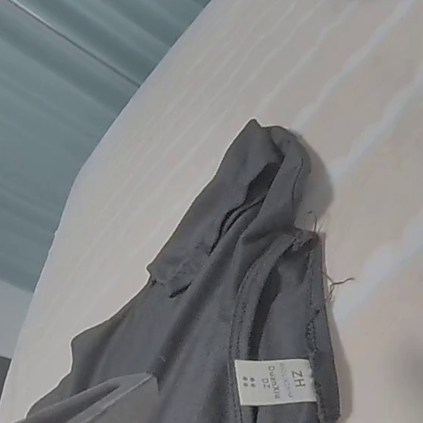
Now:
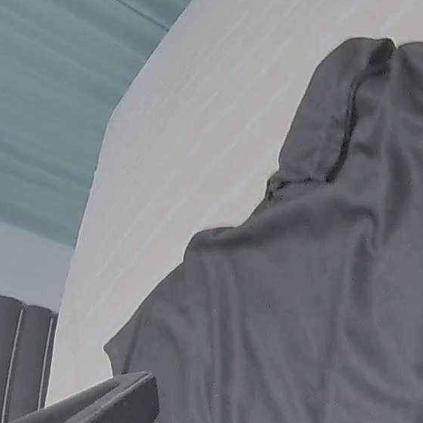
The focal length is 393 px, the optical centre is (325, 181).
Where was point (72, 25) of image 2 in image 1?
[47, 77]
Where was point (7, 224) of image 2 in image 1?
out of view
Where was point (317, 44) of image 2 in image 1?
[236, 133]
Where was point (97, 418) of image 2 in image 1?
on the gripper
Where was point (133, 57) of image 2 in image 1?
[107, 112]
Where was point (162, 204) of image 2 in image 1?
[89, 290]
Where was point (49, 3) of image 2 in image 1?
[25, 53]
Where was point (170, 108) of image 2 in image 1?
[116, 179]
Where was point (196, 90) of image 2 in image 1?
[138, 164]
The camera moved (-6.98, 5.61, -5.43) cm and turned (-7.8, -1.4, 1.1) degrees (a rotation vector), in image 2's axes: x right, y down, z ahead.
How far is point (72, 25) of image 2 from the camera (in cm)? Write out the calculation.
Same point in image 1: (47, 77)
Lens distortion: too large to triangulate
Depth by eye ≈ 140.6 cm
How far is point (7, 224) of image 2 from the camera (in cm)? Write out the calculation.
Same point in image 1: out of view, so can't triangulate
Depth by eye ≈ 206.7 cm
